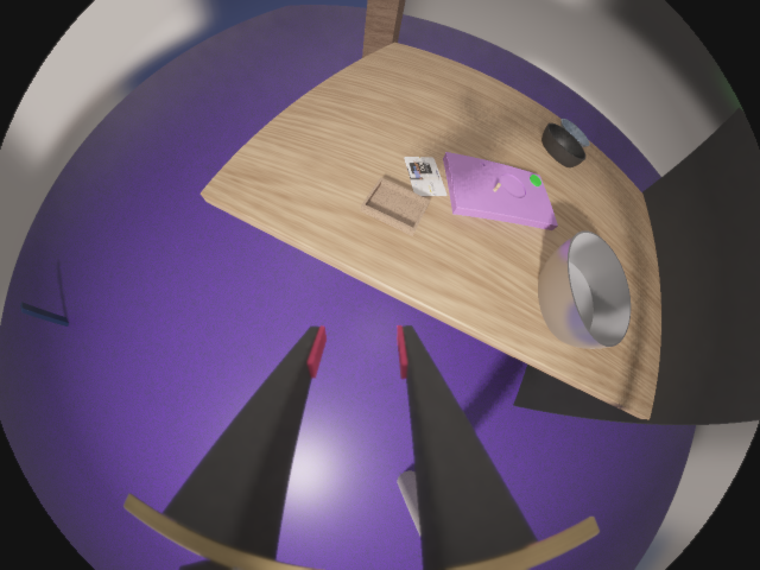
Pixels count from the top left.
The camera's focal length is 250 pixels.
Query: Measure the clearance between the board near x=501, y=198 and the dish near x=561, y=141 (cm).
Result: 14.0 cm
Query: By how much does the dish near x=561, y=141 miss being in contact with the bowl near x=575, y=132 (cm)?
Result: 3.7 cm
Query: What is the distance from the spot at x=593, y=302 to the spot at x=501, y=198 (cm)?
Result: 26.0 cm
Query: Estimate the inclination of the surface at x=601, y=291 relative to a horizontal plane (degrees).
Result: 76°
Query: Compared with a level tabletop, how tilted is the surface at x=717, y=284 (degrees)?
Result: 90°
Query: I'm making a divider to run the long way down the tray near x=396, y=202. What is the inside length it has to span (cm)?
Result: 7.3 cm
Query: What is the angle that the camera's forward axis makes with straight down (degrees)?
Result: 18°
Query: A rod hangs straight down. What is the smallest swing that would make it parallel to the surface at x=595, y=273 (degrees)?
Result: 13°
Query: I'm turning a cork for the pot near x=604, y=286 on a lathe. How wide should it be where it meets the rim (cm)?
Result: 17.2 cm
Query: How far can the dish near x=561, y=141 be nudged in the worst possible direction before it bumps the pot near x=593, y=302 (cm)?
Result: 26.5 cm
